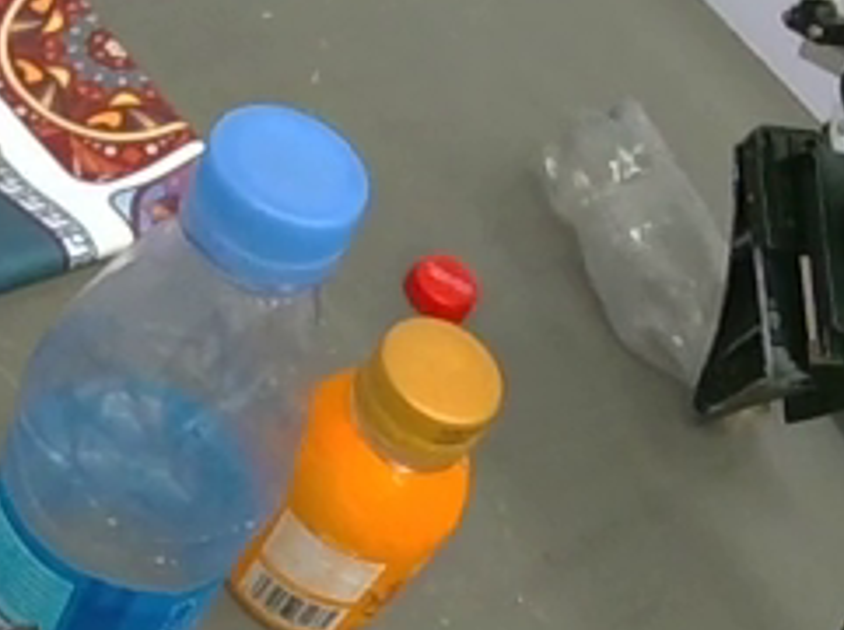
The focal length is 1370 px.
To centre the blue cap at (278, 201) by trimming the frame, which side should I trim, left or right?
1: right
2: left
1
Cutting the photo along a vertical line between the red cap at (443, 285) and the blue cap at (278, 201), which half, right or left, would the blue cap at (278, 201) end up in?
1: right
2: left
2
